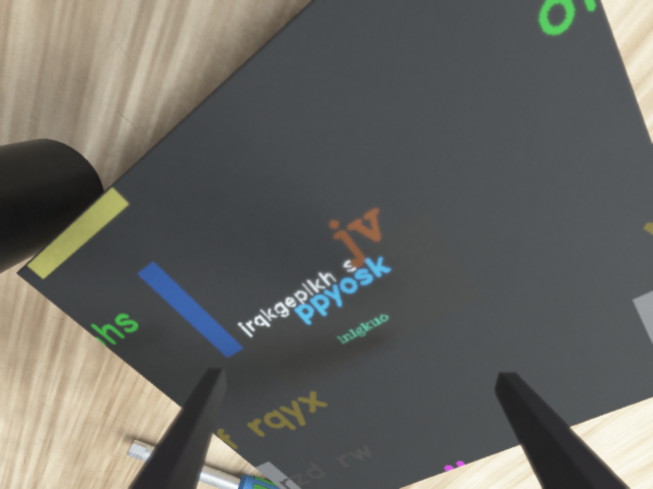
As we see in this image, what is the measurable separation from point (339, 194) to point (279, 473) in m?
0.129

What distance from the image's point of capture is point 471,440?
0.135 meters

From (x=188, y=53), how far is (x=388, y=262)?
0.397 feet

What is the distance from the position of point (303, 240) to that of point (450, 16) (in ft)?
0.216

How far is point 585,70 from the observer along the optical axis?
8.0 centimetres

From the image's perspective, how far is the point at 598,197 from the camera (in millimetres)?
92

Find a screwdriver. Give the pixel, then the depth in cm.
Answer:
(209,473), 24.9 cm

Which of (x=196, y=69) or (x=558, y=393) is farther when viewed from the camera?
(x=196, y=69)

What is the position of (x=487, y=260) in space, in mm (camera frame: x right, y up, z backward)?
(47, -5, -102)

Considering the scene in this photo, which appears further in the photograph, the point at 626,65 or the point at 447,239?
the point at 626,65

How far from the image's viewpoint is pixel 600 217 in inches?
3.71

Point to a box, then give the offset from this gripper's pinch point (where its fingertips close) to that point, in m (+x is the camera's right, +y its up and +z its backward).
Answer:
(385, 238), offset (0.008, 0.035, -0.015)

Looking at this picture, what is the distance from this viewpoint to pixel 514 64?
0.080 m

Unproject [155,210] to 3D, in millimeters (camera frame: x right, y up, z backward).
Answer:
(-50, 10, -101)

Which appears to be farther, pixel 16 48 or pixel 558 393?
pixel 16 48

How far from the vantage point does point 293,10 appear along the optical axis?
0.442 ft

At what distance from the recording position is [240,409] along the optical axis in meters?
0.135

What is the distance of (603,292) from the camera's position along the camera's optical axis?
104 mm

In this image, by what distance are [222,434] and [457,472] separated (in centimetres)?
19.5
